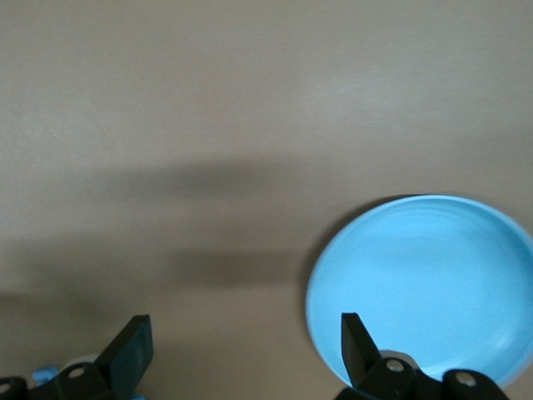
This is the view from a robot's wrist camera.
Question: How far ahead, along the approach direction, is the blue plate @ (434, 270) from the gripper fingers?
A: 0.08 m
B: 0.18 m
C: 0.12 m
Answer: C: 0.12 m

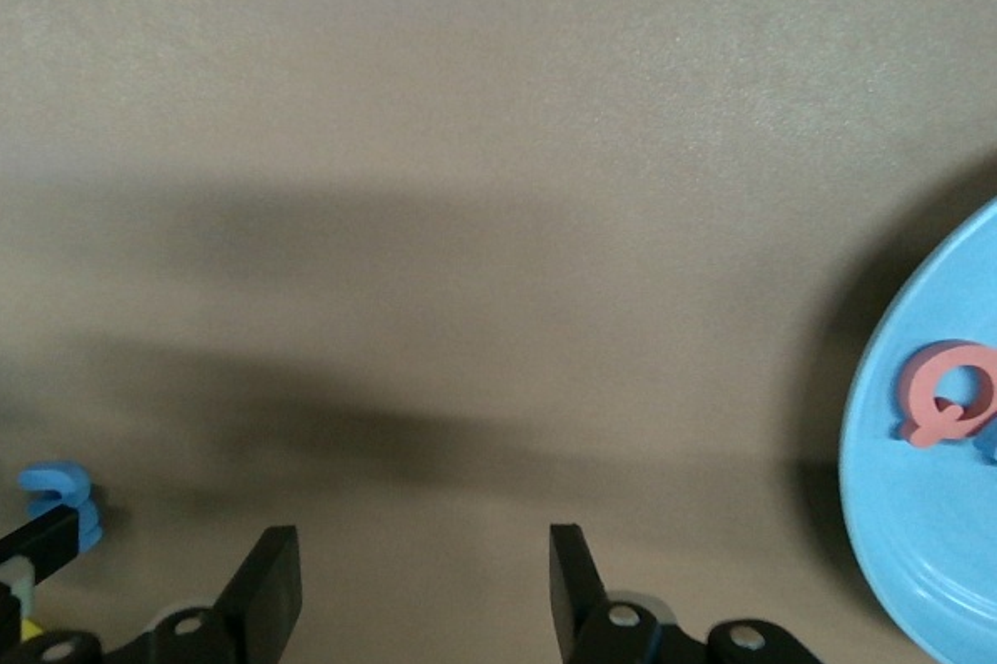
Question: How far ahead, along the approach direction, is the blue plate @ (921, 504) from the gripper fingers?
A: 0.16 m
B: 0.05 m
C: 0.09 m
Answer: B: 0.05 m

